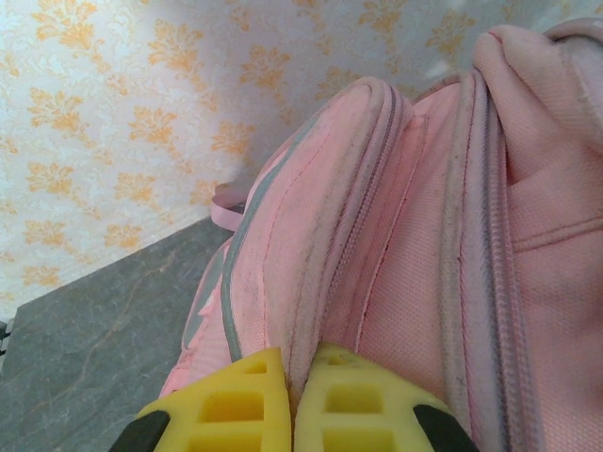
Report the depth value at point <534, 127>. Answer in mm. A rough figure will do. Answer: 107
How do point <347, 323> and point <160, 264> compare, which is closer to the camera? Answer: point <347, 323>
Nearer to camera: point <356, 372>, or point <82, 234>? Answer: point <356, 372>
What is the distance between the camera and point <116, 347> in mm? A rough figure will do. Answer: 468
